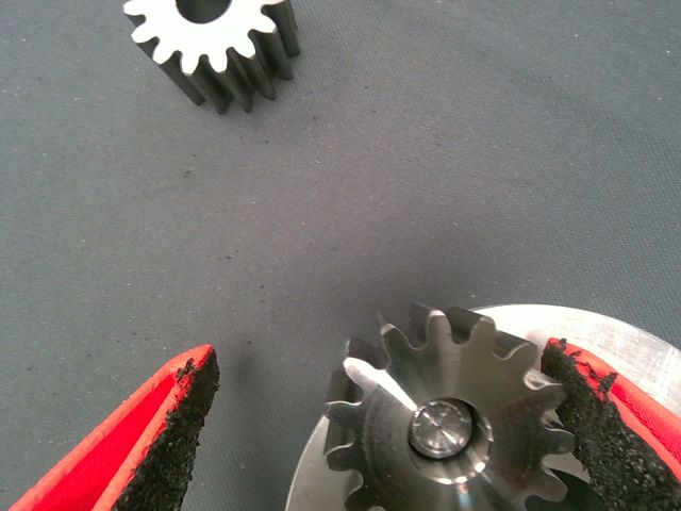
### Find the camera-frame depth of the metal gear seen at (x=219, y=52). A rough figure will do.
approx. 0.10m

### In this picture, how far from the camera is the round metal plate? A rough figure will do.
approx. 0.11m

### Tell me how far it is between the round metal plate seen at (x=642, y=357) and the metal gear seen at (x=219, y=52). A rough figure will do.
approx. 0.14m

